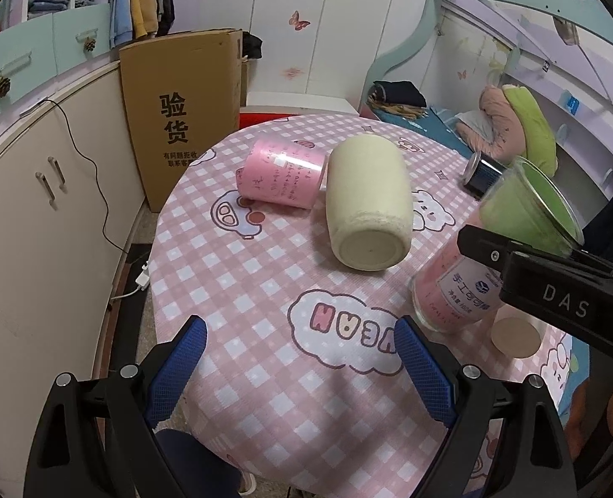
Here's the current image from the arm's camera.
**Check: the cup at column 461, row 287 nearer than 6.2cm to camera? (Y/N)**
N.

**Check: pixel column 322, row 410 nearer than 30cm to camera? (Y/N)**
Y.

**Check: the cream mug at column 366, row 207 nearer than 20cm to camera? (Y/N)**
Y.

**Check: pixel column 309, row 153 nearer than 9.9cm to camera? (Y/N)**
N.

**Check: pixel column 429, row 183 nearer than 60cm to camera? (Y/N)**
Y.

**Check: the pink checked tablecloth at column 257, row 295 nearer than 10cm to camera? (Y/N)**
N.

